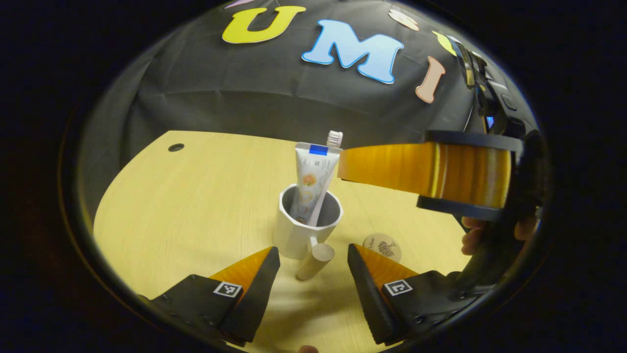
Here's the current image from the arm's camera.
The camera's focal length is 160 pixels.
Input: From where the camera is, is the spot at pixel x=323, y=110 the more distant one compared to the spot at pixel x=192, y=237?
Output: yes
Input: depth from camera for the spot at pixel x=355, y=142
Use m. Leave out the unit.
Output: 0.634
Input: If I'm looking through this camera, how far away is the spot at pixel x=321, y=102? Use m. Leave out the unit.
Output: 0.504
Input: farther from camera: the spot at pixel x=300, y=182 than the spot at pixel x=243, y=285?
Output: yes
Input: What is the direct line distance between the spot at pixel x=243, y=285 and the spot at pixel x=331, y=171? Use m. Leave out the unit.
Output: 0.147
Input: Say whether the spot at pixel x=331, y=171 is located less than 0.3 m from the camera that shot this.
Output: yes
